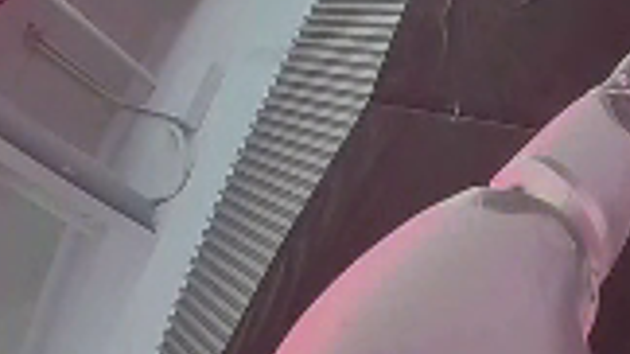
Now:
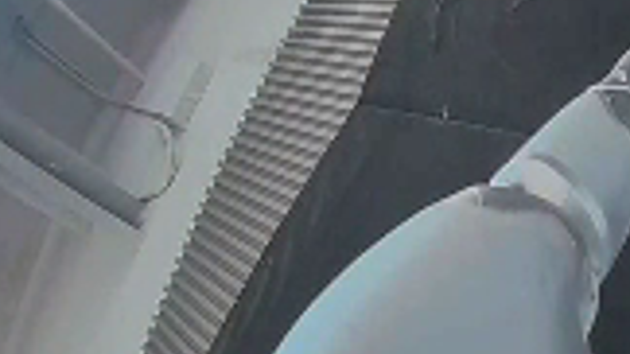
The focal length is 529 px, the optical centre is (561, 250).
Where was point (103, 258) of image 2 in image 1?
[117, 261]
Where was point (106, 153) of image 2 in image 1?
[119, 157]
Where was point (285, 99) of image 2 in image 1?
[298, 99]
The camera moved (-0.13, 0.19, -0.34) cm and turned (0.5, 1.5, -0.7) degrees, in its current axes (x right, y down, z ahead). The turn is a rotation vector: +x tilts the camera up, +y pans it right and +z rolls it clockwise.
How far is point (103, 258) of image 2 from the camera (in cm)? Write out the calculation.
Match in image 1: (117, 261)
Lens distortion: too large to triangulate
Depth by eye ~ 130.0 cm
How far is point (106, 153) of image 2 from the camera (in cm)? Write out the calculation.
Match in image 1: (119, 157)
Lens distortion: too large to triangulate
Depth by eye ~ 150.7 cm
